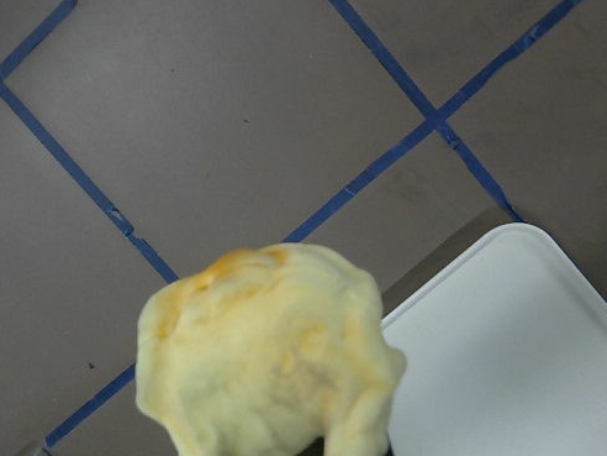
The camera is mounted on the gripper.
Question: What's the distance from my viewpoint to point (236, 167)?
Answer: From the look of it, point (236, 167) is 17.6 inches from the camera.

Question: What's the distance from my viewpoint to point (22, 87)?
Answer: From the look of it, point (22, 87) is 17.6 inches from the camera.

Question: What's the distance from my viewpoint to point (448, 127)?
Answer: From the look of it, point (448, 127) is 17.1 inches from the camera.

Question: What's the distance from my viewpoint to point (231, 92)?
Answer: From the look of it, point (231, 92) is 17.3 inches from the camera.

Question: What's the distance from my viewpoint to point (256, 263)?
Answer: From the look of it, point (256, 263) is 6.9 inches from the camera.

